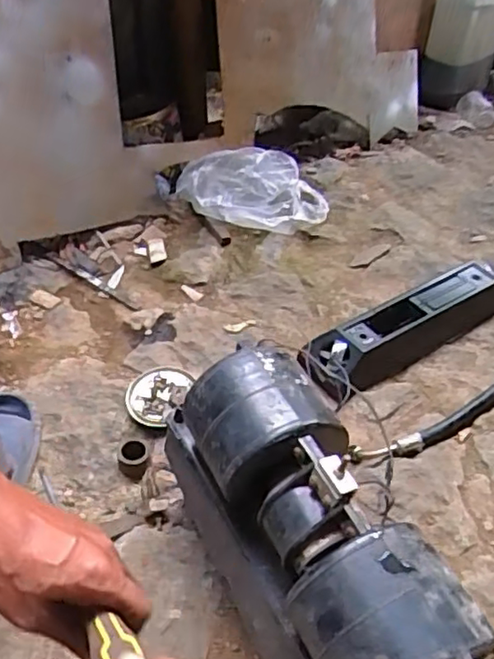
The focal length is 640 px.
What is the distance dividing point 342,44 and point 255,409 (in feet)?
3.46

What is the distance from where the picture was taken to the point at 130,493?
2.701ft

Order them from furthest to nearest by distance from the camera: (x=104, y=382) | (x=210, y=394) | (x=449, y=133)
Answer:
(x=449, y=133) → (x=104, y=382) → (x=210, y=394)

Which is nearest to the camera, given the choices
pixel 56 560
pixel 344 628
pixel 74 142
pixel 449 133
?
pixel 56 560

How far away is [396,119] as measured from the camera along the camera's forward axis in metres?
1.49

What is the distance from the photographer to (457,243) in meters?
1.22

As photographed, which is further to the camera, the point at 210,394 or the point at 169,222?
the point at 169,222

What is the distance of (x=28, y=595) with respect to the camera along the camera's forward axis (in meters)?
0.36

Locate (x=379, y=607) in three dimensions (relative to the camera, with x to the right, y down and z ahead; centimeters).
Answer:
(9.4, 19.7, 44.7)

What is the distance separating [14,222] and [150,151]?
0.29 m

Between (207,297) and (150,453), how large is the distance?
1.083 feet

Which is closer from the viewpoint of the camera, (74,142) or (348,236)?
(74,142)

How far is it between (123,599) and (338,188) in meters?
1.10

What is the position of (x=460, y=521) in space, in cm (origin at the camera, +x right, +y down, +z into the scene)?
(26.8, 24.0, 79.8)

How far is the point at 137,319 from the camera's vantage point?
1051 millimetres

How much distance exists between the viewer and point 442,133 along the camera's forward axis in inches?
59.13

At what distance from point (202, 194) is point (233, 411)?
0.74 metres

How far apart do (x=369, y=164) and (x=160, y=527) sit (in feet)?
3.15

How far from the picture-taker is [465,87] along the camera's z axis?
1.62 m

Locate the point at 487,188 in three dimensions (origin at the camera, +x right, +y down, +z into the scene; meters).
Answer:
(0.492, -0.289, 1.338)

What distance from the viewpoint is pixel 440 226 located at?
4.099 ft

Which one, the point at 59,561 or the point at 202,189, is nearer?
the point at 59,561

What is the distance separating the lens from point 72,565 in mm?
373
